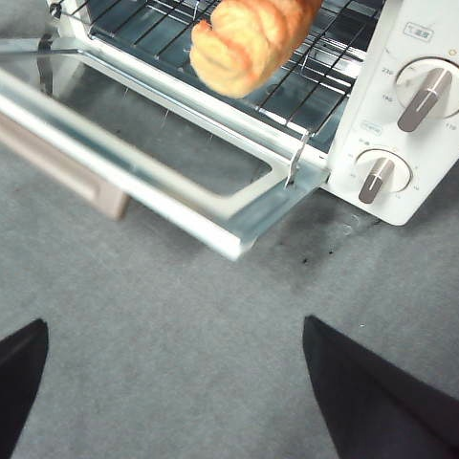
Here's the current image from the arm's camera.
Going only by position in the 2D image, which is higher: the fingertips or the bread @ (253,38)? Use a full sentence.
The bread @ (253,38) is higher in the 2D image.

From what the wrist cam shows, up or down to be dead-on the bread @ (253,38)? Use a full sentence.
To face the bread @ (253,38) head-on, the arm should shift in its camera frame up.

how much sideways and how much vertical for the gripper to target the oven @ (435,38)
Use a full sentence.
The lateral and vertical move bringing the gripper in line with the oven @ (435,38) is 124 mm right and 82 mm up.

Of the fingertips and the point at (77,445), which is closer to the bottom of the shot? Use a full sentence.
The point at (77,445) is closer to the bottom edge than the fingertips.

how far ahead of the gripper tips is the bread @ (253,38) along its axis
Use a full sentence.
The remaining forward travel before the fingers are even with the bread @ (253,38) is 204 mm.

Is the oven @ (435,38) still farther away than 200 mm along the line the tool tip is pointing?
No

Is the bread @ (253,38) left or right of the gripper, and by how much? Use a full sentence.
The TCP must translate sideways to align with the bread @ (253,38), by 51 mm right.

